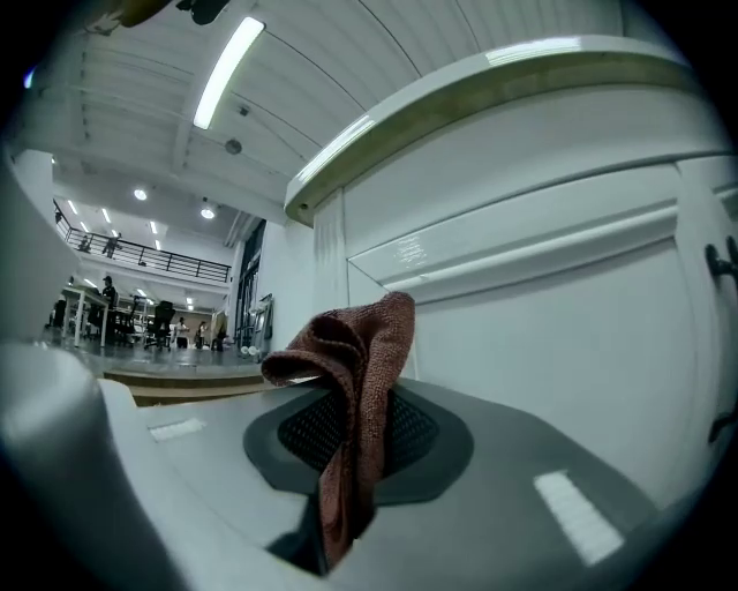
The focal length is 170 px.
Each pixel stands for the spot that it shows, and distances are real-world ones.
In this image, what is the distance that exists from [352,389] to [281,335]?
107.39 inches

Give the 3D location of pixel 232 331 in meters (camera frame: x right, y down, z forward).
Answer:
(-4.314, 1.305, 4.631)

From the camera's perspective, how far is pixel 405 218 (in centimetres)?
12.5

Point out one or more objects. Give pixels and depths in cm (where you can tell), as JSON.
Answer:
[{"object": "door panel", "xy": [554, 336]}, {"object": "cloth", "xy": [352, 382], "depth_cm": 8.3}]

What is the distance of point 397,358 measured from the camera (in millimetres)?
87

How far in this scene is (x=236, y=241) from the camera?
18.045 feet

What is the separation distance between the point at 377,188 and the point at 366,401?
0.542 feet

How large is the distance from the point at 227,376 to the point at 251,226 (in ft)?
15.811

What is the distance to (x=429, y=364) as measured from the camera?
10.1 centimetres

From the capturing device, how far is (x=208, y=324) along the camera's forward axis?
4.808 meters

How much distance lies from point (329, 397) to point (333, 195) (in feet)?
0.640

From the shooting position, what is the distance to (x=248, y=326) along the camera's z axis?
3.253 meters

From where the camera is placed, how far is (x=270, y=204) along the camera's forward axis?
2.671 m

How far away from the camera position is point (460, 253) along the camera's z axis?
9.7 centimetres

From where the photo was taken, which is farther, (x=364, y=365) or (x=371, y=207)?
(x=371, y=207)

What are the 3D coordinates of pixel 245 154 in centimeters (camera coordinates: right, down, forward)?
(-164.2, -182.0, 166.6)

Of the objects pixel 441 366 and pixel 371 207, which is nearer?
pixel 441 366

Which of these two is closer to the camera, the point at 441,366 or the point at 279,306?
the point at 441,366
